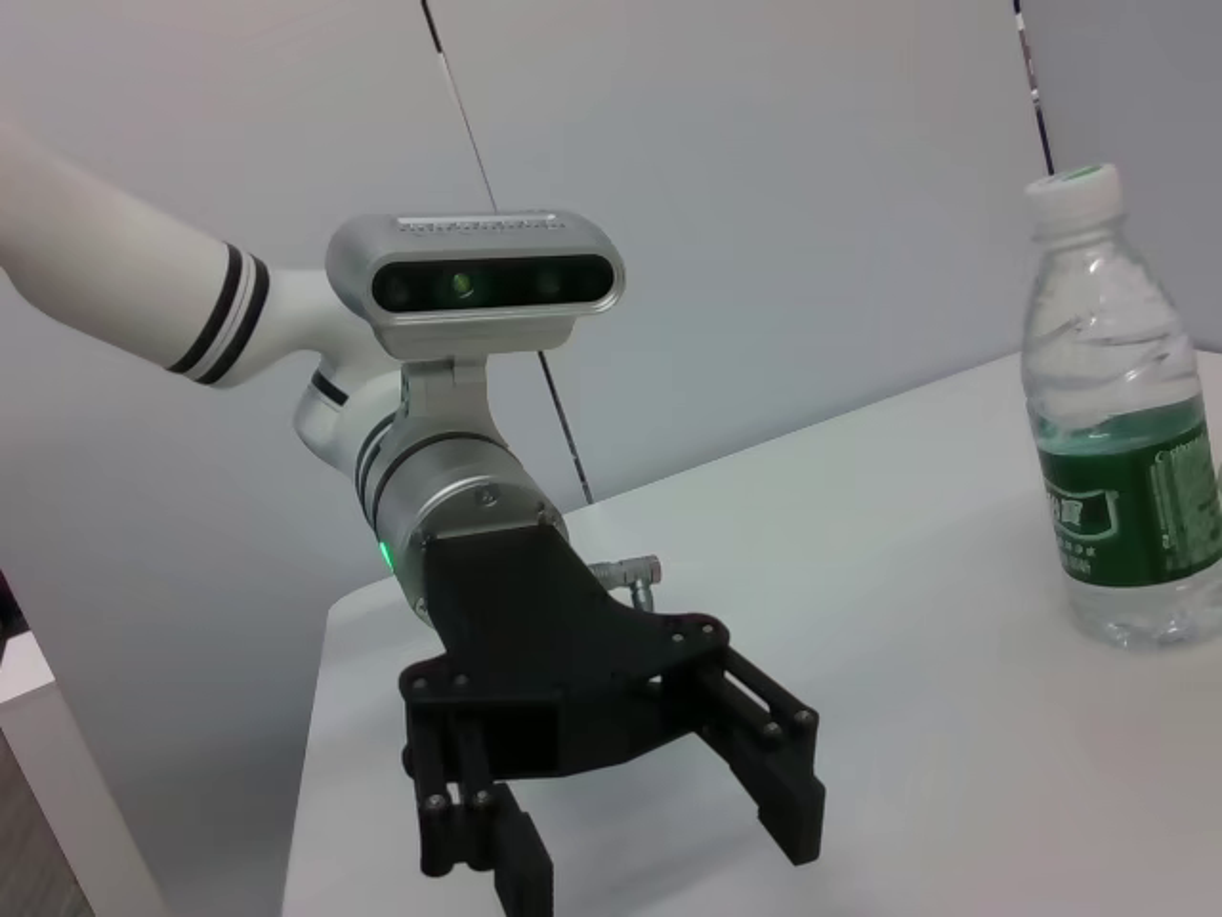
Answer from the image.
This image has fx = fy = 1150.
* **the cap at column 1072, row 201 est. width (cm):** 2.0
